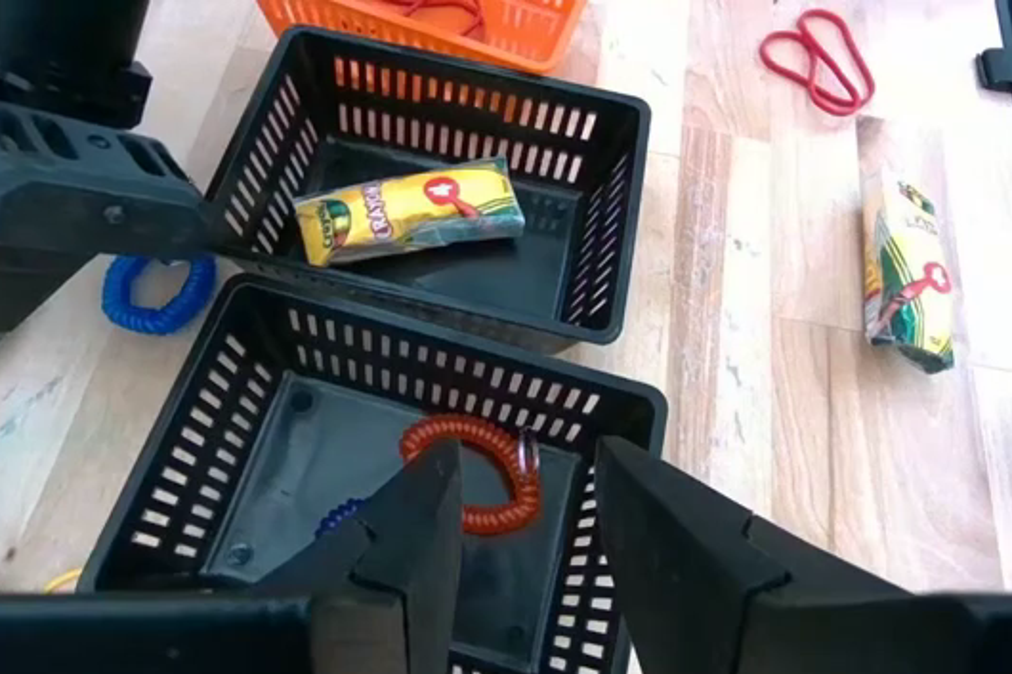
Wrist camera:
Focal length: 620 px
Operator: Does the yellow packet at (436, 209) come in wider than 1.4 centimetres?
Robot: yes
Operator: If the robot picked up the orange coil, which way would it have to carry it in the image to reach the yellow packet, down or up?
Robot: up
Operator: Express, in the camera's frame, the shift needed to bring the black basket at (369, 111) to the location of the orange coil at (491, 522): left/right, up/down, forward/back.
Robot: right by 5.4 centimetres, then down by 17.3 centimetres, then back by 5.1 centimetres
